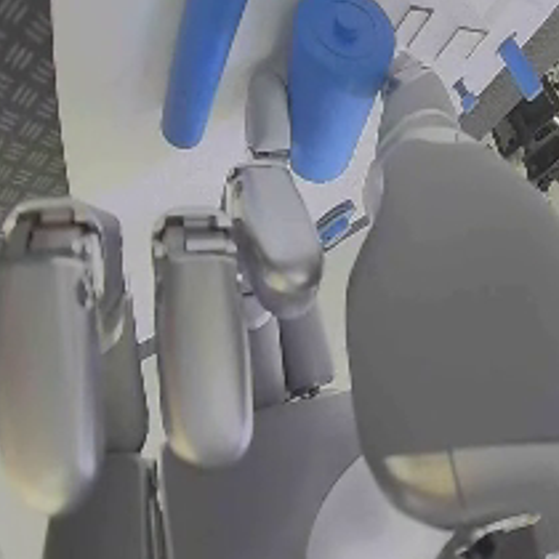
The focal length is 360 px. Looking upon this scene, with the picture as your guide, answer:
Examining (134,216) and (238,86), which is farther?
(134,216)

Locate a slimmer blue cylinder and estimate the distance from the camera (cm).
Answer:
(208, 46), 8.4 cm

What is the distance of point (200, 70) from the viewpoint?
0.09 meters

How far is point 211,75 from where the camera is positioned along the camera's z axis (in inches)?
3.64

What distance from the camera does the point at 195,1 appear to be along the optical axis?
7.5 cm

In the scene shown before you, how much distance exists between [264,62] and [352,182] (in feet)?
0.68

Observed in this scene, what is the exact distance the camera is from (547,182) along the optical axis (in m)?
1.51

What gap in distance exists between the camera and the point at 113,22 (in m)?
0.08

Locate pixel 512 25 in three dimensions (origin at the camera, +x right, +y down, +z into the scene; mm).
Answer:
(173, -148, 201)

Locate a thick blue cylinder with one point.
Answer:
(336,75)

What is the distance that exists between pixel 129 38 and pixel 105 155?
43mm

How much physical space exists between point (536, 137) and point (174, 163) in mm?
1923

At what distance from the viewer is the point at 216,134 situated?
143 mm

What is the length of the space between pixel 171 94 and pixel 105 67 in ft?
0.07

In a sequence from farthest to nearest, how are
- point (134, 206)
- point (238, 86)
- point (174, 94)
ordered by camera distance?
point (134, 206), point (238, 86), point (174, 94)

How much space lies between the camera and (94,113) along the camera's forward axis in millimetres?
101

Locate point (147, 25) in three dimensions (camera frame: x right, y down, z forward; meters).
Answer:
(-0.038, -0.053, 0.084)

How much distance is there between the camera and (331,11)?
0.313 feet
